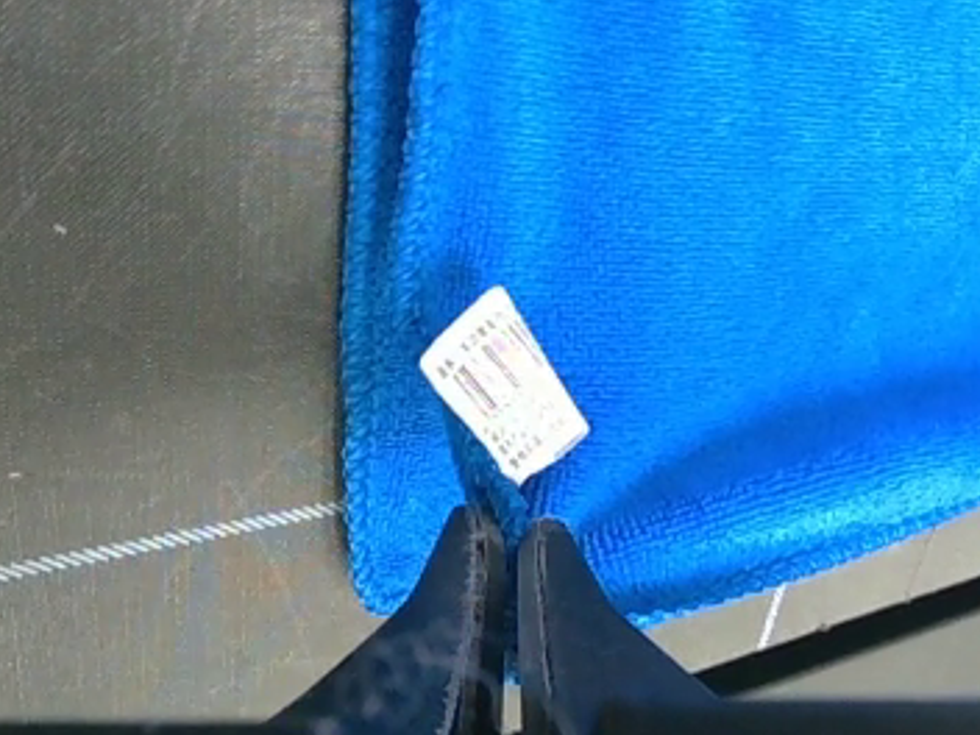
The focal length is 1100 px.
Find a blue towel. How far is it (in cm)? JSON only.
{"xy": [900, 101], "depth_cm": 20.1}
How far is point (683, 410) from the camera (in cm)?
20.7
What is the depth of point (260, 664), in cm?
19.5
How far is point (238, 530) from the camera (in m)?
0.18
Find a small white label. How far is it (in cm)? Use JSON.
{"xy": [485, 366], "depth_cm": 16.0}
